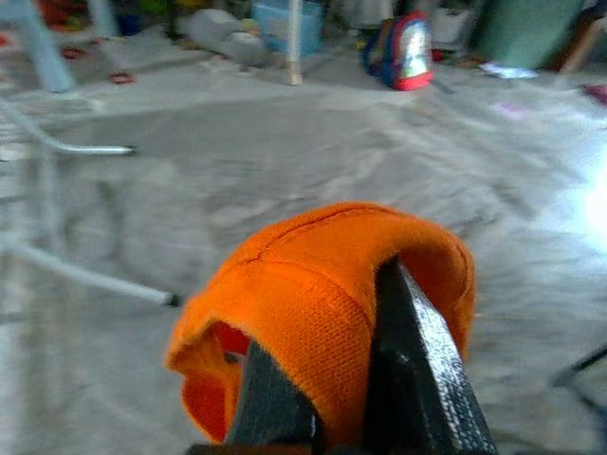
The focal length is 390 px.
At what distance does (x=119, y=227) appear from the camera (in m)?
0.949

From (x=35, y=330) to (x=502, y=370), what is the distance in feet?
3.302

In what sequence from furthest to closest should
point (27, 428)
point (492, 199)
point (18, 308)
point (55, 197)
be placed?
point (492, 199)
point (55, 197)
point (18, 308)
point (27, 428)

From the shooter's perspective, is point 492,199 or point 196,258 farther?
point 492,199

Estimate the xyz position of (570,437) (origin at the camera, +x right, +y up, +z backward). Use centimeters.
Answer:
(55.3, -44.0, -79.9)

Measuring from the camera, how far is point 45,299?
32.66 inches

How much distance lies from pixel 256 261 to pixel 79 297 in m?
0.919

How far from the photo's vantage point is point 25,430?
2.188 feet

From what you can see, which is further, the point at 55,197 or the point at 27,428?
the point at 55,197

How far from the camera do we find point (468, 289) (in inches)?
3.98

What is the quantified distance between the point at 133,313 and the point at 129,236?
20.3 centimetres

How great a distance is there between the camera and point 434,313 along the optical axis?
0.067 m

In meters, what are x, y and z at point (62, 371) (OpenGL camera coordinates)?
(-0.472, -0.286, -0.751)

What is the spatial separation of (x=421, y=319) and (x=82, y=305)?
92.7cm

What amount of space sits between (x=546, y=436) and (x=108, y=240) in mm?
1057

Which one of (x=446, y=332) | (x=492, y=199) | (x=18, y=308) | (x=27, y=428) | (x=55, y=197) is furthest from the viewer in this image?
(x=492, y=199)

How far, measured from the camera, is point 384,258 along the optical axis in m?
0.072

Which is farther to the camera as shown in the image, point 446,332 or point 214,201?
point 214,201

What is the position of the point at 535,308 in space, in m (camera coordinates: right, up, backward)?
(0.589, -0.213, -0.974)

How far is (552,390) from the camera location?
0.848 m

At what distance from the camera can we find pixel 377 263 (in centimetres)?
7.0

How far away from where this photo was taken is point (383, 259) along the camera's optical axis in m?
0.072

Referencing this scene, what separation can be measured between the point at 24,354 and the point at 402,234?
93.0cm
